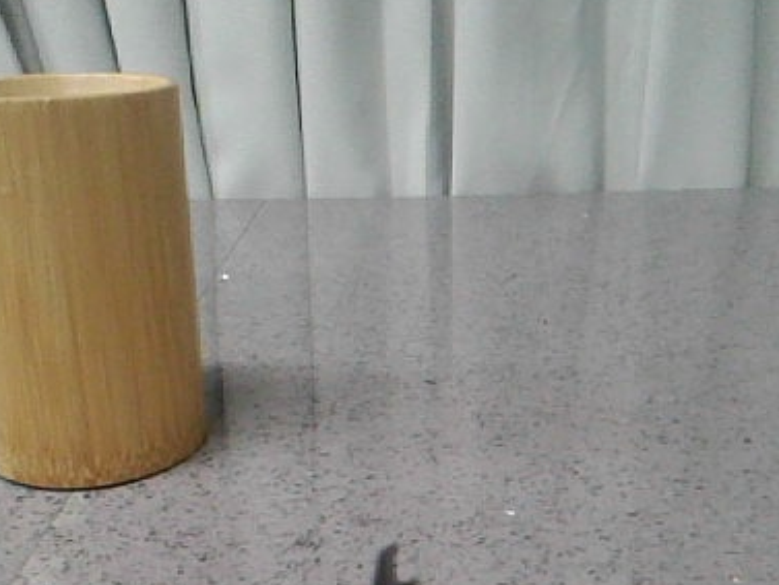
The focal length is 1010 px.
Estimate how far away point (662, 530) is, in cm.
31.4
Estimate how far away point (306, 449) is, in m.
0.37
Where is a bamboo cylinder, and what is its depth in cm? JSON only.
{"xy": [60, 166], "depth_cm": 30.9}
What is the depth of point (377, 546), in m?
0.31
